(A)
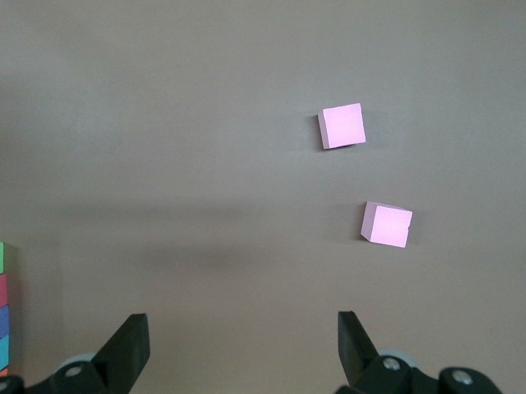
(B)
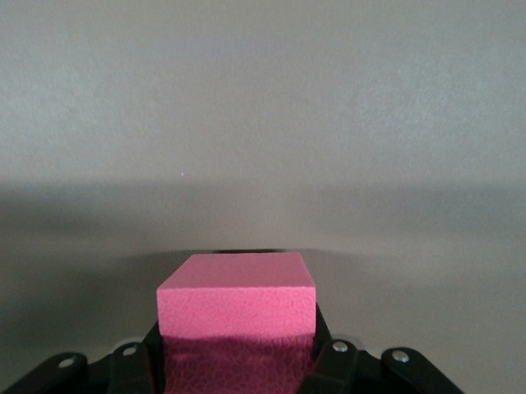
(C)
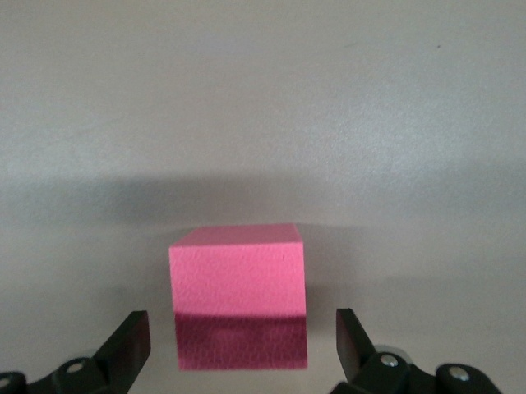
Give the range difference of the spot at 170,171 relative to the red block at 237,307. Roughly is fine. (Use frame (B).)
Approximately 6 centimeters
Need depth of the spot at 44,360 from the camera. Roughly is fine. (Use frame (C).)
Approximately 21 centimeters
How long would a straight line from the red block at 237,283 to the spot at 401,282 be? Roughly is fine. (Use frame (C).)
Approximately 11 centimeters
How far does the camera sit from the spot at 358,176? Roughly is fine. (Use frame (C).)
Approximately 19 centimeters
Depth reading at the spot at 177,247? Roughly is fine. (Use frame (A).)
Approximately 60 centimeters
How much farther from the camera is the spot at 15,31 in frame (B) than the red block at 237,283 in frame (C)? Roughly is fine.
4 centimeters
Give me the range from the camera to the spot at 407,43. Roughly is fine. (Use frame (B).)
Approximately 18 centimeters
